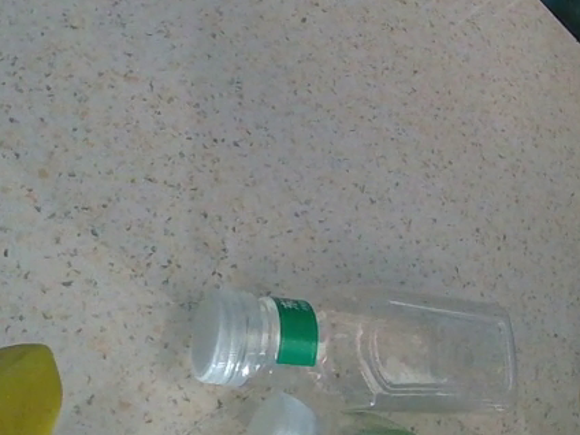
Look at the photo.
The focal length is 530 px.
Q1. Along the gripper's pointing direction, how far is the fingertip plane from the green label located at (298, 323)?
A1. Approx. 11.4 cm.

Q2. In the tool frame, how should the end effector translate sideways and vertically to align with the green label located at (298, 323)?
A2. It's 0.9 cm left and 9.1 cm down in the gripper's frame.

